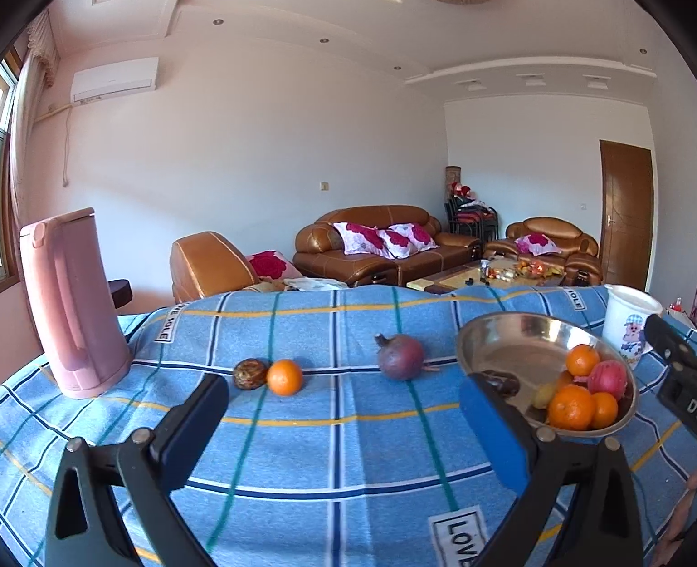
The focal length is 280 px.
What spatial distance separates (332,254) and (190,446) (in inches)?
92.47

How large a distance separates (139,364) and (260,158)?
2464 mm

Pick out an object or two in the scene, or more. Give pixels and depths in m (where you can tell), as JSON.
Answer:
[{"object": "purple fruit", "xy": [401, 357], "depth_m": 0.268}, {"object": "steel bowl", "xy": [500, 336], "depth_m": 0.314}, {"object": "dark brown fruit", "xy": [250, 373], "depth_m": 0.270}, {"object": "pink kettle", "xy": [72, 304]}, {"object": "white cartoon mug", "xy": [627, 322]}]

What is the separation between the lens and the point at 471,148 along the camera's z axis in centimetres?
383.7

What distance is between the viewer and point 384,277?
86.79 inches

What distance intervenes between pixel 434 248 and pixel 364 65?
258.3cm

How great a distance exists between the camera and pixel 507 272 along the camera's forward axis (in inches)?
68.03

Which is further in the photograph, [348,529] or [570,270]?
[570,270]

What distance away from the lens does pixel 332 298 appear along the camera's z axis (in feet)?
1.172

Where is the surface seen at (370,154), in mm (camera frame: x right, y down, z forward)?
(277, -1581, 3145)

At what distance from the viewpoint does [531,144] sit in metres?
3.085

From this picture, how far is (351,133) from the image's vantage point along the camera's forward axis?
2.909 metres

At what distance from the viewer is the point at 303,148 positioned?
2582mm

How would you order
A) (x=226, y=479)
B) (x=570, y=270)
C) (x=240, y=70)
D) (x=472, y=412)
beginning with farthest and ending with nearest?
1. (x=570, y=270)
2. (x=240, y=70)
3. (x=226, y=479)
4. (x=472, y=412)

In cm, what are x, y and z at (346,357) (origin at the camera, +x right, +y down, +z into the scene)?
(-0.3, 8.6, 31.5)

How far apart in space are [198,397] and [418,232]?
3.113 metres

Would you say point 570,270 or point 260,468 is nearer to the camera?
point 260,468

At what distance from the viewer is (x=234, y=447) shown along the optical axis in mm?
191
